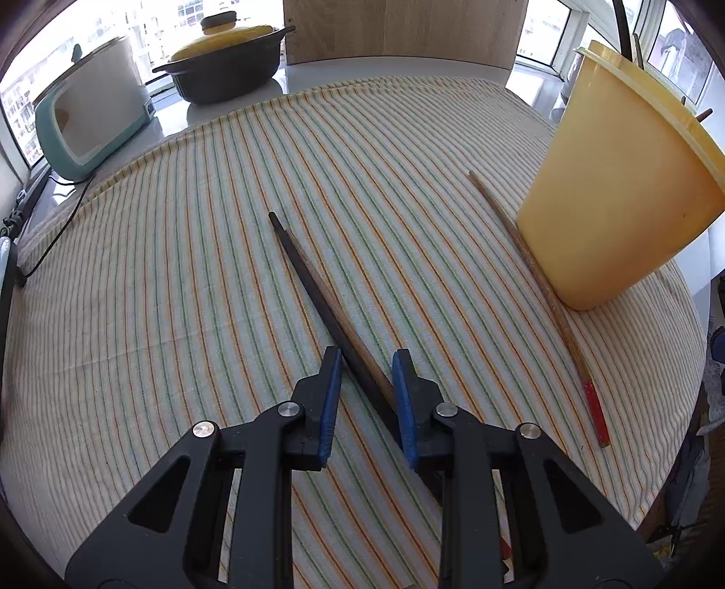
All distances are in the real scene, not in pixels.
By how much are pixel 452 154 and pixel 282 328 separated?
7.69 inches

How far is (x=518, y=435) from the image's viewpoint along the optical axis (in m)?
0.064

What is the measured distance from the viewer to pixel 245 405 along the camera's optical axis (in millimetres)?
115

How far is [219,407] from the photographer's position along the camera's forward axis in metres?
0.113

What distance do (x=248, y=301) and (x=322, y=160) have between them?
124 millimetres

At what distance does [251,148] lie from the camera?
205mm

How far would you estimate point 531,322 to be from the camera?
0.145 m

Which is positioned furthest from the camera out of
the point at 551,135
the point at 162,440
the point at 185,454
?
the point at 551,135

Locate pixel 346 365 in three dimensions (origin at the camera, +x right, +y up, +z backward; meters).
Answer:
(-0.008, -0.038, -0.129)

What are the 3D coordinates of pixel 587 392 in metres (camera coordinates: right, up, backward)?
(0.139, -0.066, -0.122)

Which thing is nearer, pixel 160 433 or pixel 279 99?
pixel 160 433

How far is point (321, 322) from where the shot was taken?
139 mm

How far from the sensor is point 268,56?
0.249 m

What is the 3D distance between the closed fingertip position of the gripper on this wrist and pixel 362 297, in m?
0.033

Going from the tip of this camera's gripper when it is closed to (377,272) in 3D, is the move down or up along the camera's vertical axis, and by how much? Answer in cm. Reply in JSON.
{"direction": "up", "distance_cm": 4.2}

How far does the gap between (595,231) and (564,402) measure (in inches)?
3.87

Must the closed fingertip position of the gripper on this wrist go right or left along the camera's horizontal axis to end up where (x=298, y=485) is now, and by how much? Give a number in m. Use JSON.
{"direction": "left", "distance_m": 0.029}

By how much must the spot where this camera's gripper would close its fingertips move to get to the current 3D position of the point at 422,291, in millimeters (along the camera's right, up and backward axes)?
(33, 32, -20)

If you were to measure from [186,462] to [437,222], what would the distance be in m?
0.180

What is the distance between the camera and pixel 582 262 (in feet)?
0.399

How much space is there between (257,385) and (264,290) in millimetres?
51

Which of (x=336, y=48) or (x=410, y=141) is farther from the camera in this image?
(x=336, y=48)

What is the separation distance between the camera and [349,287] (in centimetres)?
14.9

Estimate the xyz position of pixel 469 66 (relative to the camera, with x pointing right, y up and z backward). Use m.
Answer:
(0.222, 0.457, -0.418)

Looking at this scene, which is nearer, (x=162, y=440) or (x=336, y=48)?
(x=162, y=440)

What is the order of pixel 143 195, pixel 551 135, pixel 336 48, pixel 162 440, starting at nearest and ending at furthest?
pixel 162 440 → pixel 143 195 → pixel 551 135 → pixel 336 48

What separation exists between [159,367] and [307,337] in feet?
0.286
